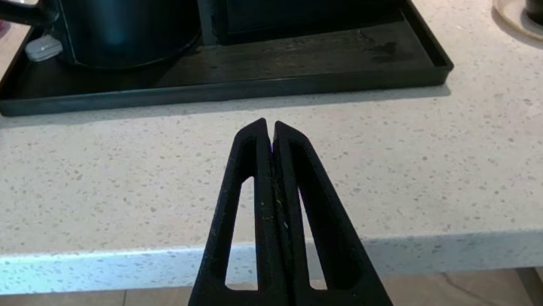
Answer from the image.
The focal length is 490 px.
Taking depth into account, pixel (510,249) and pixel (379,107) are 13.5 centimetres apart.
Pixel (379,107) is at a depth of 38.0 centimetres.
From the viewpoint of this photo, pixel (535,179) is 32.5 centimetres away.
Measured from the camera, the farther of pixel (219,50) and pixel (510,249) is pixel (219,50).
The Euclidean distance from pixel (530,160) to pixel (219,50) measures 25.3 centimetres.
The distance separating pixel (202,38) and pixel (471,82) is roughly 22.8 centimetres.
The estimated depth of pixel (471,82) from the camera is 39.8 centimetres.
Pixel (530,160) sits 33.7 centimetres from the camera.
